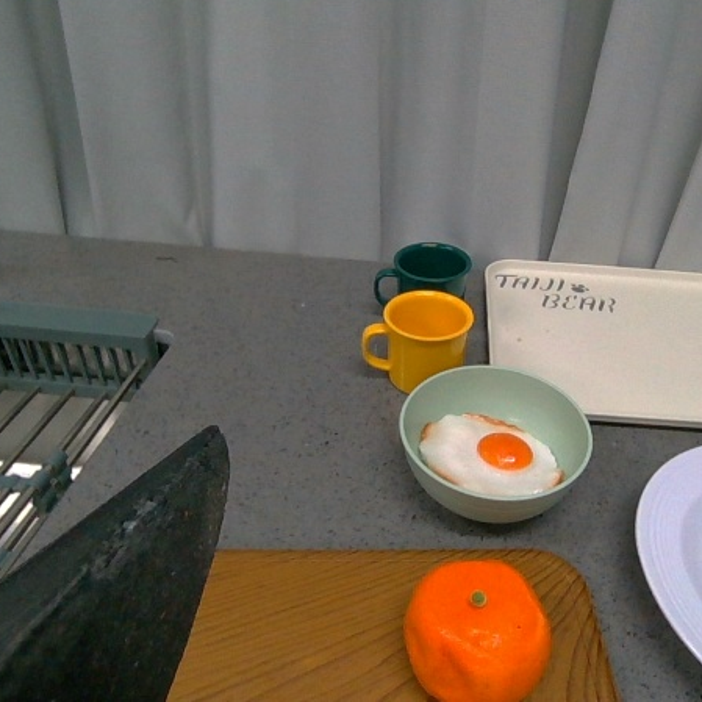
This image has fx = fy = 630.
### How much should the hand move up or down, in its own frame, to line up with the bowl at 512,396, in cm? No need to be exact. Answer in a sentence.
Shift 22 cm down.

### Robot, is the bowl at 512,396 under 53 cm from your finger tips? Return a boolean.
True

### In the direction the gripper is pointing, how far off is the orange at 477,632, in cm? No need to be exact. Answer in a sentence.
It's 11 cm.

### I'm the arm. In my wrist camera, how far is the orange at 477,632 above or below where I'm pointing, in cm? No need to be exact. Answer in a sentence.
Go 20 cm down.

